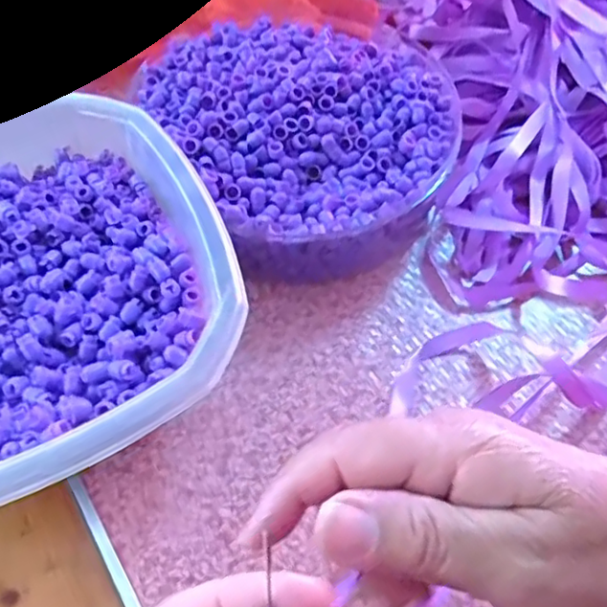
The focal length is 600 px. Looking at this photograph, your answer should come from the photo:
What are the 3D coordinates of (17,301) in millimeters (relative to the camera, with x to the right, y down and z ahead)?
(-135, -1, 283)

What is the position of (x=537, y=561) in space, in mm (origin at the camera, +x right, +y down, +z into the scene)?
(62, 69, 160)

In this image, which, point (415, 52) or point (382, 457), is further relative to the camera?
point (415, 52)

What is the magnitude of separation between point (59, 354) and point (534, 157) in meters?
0.304

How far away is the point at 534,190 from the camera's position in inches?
14.78

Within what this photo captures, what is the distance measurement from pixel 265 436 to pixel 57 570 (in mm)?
110

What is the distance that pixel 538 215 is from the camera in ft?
1.213

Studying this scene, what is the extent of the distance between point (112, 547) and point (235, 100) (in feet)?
0.814

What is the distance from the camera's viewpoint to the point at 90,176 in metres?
0.323

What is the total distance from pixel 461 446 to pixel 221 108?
0.253 m

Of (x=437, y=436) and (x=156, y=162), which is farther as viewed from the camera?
(x=156, y=162)

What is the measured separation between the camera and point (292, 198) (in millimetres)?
335

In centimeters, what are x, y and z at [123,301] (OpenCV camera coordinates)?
(-8.6, -0.1, 28.6)

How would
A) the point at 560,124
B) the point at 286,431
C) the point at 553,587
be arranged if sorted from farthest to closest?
the point at 560,124
the point at 286,431
the point at 553,587

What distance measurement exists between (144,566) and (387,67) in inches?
12.34

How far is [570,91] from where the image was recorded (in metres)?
0.414

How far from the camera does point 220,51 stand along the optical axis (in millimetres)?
385

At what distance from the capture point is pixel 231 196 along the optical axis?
12.91 inches

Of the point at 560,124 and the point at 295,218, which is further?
the point at 560,124

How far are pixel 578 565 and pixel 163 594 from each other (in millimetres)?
177

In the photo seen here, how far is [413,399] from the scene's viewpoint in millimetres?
312

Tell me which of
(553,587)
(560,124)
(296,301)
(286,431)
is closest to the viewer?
(553,587)

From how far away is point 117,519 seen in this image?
0.908ft
